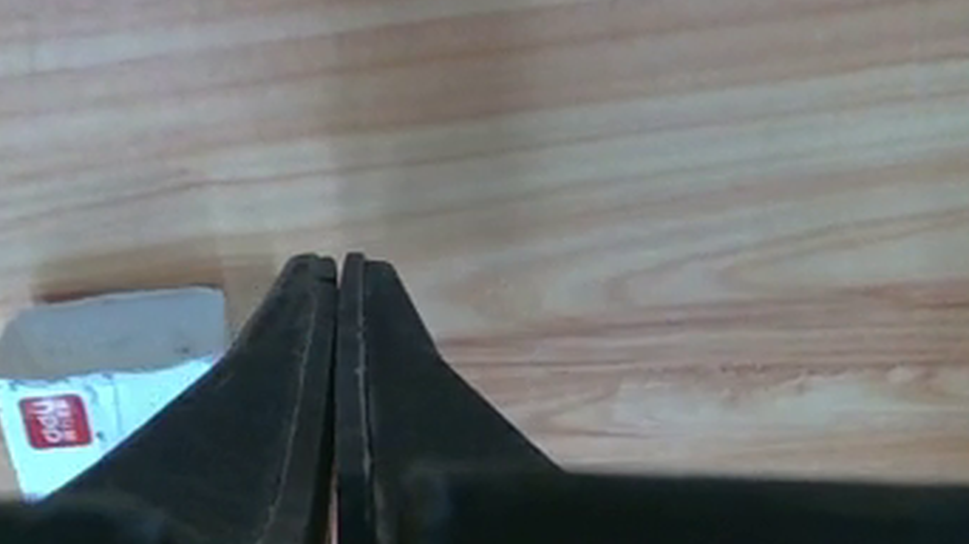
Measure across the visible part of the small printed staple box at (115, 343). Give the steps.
True size ≈ 3.1 cm
Endpoints: (0, 430), (190, 287)
Size in pixels = √((190 - 0)² + (430 - 287)²) = 238 px
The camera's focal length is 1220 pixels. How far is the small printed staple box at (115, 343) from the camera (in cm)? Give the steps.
Depth = focal length × true size / size in pixels = 1220 × 3.1 / 238 = 15.9 cm
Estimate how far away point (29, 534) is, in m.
0.034
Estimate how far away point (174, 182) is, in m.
0.163
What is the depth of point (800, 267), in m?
0.161
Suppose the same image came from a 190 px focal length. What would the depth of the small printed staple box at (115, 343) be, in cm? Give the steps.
Depth = focal length × true size / size in pixels = 190 × 3.1 / 238 = 2.5 cm
